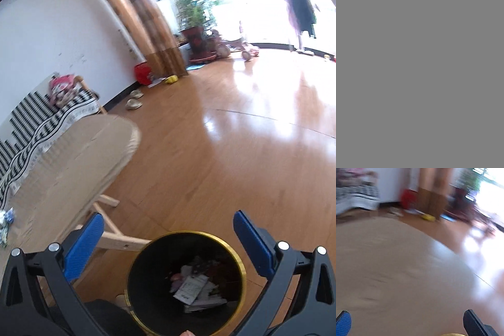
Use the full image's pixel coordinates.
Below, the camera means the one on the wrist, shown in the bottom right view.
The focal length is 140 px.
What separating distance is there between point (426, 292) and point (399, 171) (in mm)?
2321

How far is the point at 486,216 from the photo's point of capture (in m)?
2.374

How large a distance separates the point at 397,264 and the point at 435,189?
196.1 cm

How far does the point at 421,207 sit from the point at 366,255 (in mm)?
2065

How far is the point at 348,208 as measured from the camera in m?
1.035

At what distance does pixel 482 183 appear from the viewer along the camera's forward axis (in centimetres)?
254.0

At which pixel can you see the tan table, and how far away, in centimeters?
(383, 273), 31.8 centimeters

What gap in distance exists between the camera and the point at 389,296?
0.871 feet

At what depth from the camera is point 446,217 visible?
7.888 ft

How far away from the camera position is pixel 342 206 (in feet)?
3.233

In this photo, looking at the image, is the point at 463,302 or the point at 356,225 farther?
the point at 356,225

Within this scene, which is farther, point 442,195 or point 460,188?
point 460,188

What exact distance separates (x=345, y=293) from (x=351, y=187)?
1177 millimetres

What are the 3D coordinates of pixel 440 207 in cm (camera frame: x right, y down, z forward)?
(31.8, -68.8, 206.1)

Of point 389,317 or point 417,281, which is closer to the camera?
point 389,317

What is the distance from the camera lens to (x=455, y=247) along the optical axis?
1.528 m

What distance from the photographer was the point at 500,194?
247.5cm

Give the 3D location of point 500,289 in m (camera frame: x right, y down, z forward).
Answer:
(0.757, 0.314, 1.096)
